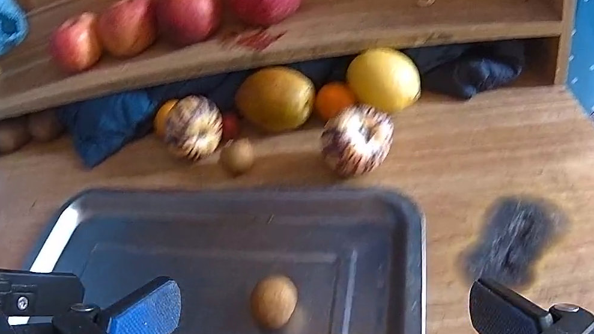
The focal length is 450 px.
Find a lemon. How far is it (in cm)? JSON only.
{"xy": [384, 77], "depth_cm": 36.7}
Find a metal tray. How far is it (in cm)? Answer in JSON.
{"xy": [348, 245], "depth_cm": 29.5}
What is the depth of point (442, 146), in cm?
35.3
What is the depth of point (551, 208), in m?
0.285
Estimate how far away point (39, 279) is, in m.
0.149
